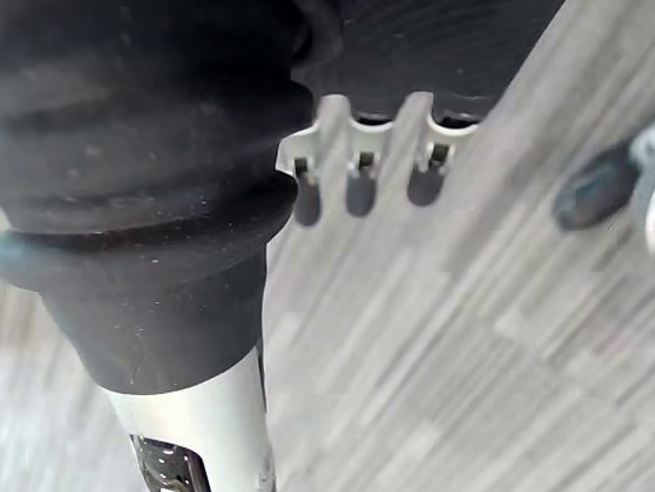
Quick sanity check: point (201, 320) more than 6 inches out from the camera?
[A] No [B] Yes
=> [A] No
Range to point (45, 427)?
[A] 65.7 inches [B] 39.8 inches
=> [B] 39.8 inches
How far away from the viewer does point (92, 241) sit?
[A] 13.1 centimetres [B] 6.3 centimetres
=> [B] 6.3 centimetres
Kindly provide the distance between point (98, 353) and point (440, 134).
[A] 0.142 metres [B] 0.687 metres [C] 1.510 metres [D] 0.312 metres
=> [A] 0.142 metres
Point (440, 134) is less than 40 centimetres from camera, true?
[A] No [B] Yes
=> [B] Yes
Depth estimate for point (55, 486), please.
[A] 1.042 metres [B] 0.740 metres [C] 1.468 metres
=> [A] 1.042 metres
